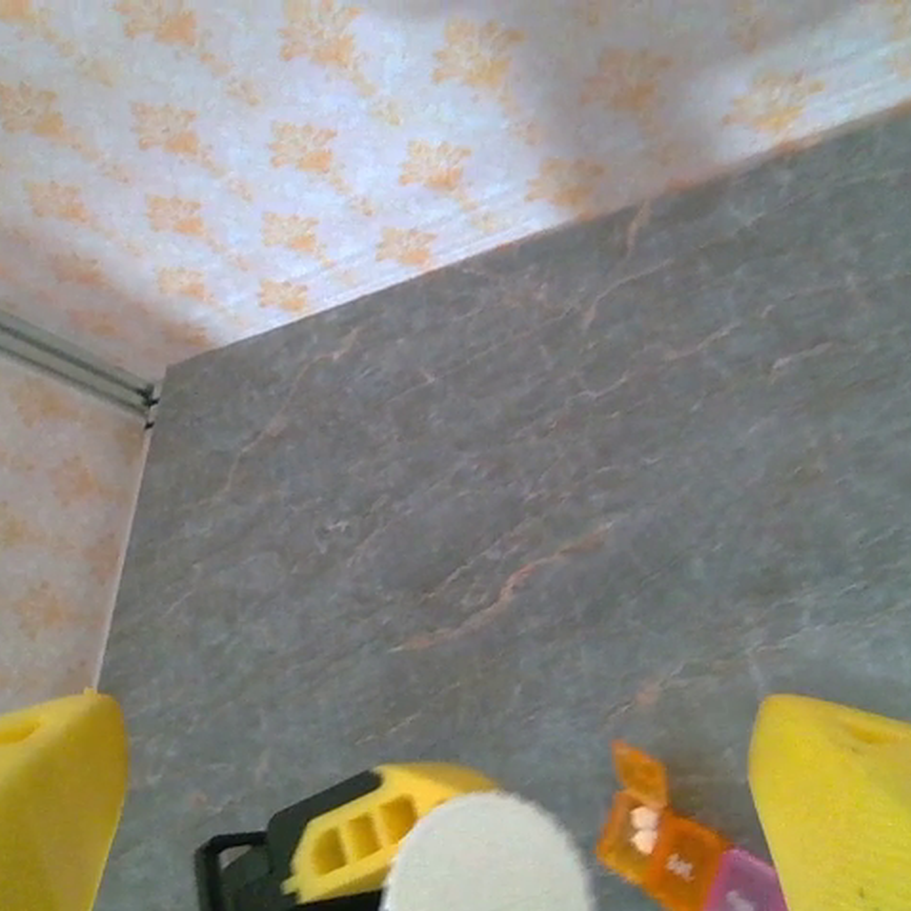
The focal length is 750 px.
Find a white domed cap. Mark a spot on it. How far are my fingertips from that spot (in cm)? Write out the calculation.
Where the fingertips would meet: at (439, 731), depth: about 9.3 cm
White domed cap: at (486, 852), depth: about 15.0 cm
Forward = object depth - fingertip depth = 15.0 - 9.3 = 5.7 cm
Right of the fingertips: about 1.0 cm
Down from the fingertips: about 4.6 cm
Straight-line distance = sqrt(forward^2 + right^2 + down^2) = sqrt(5.7^2 + 1.0^2 + 4.6^2) = 7.4 cm
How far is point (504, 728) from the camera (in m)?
0.462
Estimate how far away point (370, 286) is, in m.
0.674
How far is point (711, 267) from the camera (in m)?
0.489
